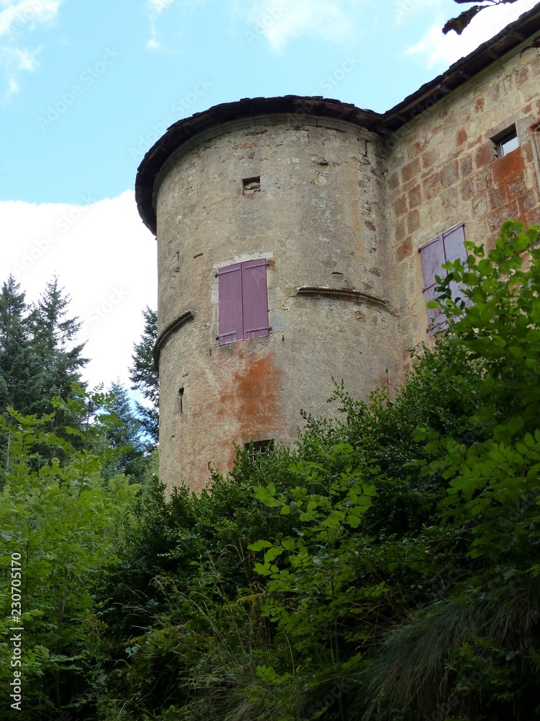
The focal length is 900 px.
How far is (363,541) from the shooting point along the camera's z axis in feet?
20.8

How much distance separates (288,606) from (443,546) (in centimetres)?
121

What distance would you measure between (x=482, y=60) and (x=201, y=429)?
6.80 metres

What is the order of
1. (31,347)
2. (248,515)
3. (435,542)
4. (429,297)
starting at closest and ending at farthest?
1. (435,542)
2. (248,515)
3. (429,297)
4. (31,347)

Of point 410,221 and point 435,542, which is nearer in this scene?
point 435,542

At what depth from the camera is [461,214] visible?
43.1ft

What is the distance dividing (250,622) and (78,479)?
1.89 meters

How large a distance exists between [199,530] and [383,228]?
680cm

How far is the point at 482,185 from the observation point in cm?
1293

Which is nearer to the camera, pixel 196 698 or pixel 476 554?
pixel 476 554

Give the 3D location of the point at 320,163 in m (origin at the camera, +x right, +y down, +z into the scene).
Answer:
(0.81, -3.16, 14.47)

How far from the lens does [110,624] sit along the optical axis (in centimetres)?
919

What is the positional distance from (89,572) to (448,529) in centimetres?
383

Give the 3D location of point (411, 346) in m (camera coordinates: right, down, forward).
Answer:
(2.11, -0.21, 13.48)

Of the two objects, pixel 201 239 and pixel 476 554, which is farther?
pixel 201 239

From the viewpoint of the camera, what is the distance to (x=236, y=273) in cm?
1367

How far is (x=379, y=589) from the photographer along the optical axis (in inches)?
242

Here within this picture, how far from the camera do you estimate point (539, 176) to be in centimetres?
1209

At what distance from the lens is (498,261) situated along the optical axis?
5.82m

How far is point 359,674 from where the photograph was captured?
5.85 metres

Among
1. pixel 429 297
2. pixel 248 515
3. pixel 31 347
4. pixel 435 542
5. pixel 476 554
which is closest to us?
pixel 476 554

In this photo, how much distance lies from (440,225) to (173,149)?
4752 millimetres

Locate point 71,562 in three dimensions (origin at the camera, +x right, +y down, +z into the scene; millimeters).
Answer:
(-1677, 1707, 7625)
